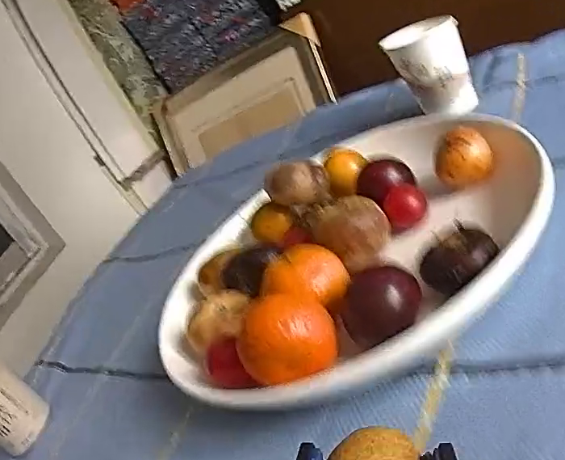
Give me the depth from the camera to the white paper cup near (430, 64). It's roughly 41.5 centimetres from the lens.
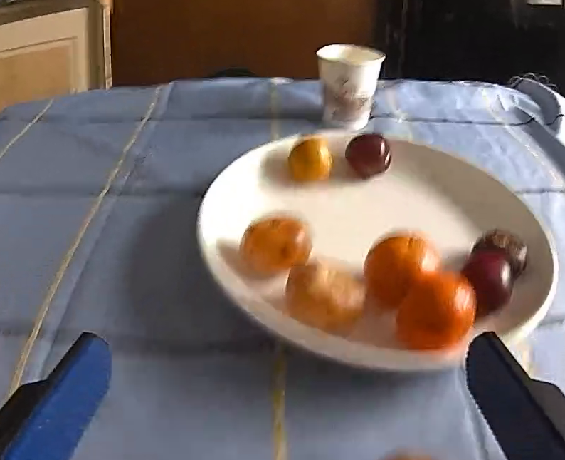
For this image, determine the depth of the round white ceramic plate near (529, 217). 30.6 centimetres.
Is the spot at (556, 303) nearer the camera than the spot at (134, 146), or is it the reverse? It looks like the spot at (556, 303) is nearer.
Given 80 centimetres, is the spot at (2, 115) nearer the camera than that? yes
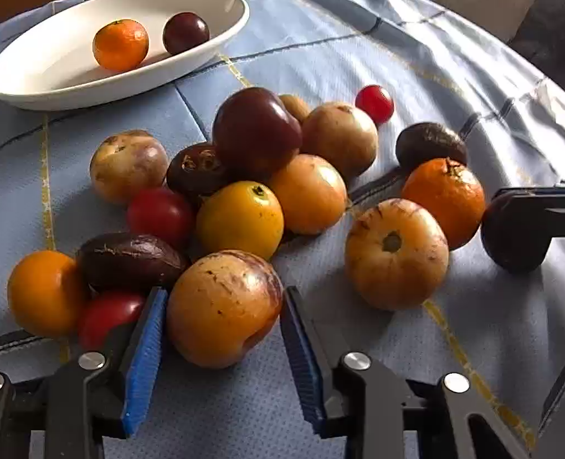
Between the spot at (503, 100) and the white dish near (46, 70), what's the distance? I'd say 44.5 centimetres.
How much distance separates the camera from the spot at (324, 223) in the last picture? The camera is 15.5 centimetres from the spot at (324, 223) in the last picture.
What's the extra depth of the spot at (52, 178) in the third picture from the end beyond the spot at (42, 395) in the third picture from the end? I'd say 99.3 centimetres.
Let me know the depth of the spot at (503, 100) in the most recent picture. 25.9 centimetres, roughly.
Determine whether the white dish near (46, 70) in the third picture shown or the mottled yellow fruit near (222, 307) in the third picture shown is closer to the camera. The mottled yellow fruit sits closer.
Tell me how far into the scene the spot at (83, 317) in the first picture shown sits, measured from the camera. Around 54.7 centimetres.
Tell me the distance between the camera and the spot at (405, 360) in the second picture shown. Somewhere near 20.3 centimetres.
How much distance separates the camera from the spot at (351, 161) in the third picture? 17.2 centimetres from the camera.
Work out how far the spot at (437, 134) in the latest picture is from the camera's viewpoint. Looks like 16.7 centimetres.
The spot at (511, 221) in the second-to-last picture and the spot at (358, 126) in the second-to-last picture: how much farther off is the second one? 17.0 centimetres behind.
